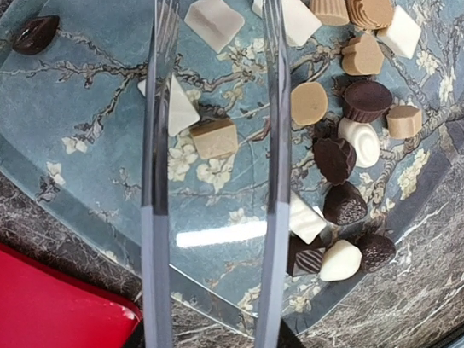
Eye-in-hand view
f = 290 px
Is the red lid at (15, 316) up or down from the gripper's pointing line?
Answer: Move down.
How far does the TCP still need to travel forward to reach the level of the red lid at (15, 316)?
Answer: Roughly 63 millimeters.
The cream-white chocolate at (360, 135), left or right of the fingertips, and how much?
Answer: About 94 millimeters to the right.
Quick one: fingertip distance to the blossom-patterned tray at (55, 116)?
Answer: Around 141 millimeters, I'd say.
